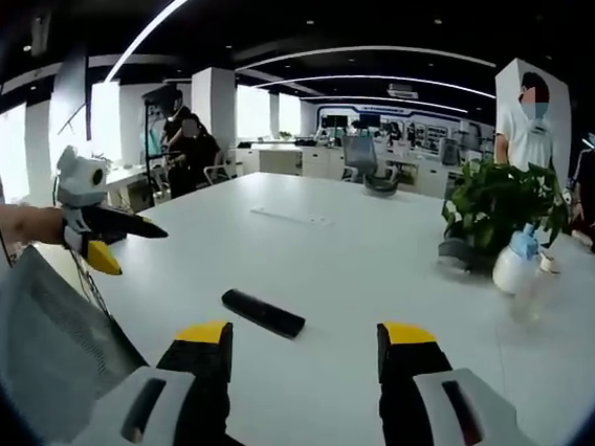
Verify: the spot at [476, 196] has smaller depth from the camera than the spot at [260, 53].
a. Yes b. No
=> a. Yes
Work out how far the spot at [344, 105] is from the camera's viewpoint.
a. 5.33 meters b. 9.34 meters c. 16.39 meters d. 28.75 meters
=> a. 5.33 meters
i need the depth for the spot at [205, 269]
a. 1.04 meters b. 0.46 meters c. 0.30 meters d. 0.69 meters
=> b. 0.46 meters
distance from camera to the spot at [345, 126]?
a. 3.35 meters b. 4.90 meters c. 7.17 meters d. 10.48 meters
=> b. 4.90 meters
